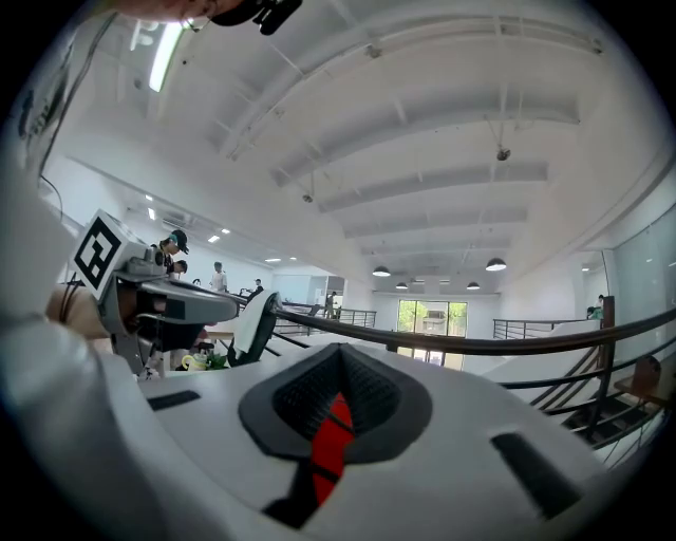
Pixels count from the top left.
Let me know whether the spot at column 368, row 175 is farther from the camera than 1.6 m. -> Yes
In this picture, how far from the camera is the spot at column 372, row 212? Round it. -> Roughly 4.4 m
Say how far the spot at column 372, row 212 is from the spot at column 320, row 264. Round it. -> Roughly 2.2 m
